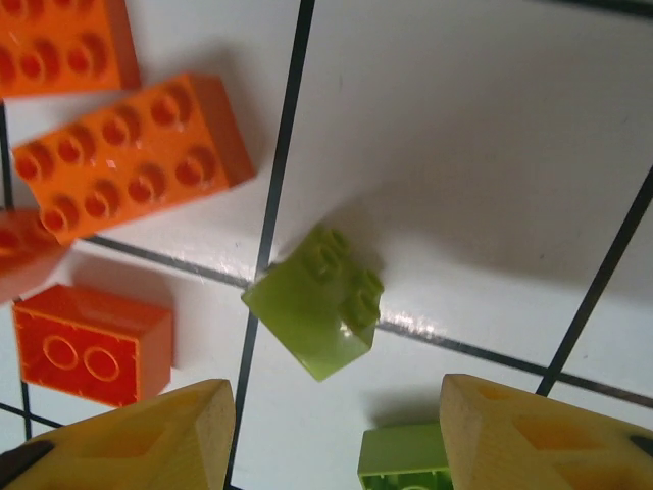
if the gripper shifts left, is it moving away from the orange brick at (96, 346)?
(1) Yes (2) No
(2)
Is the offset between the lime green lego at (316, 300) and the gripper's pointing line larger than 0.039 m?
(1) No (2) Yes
(1)
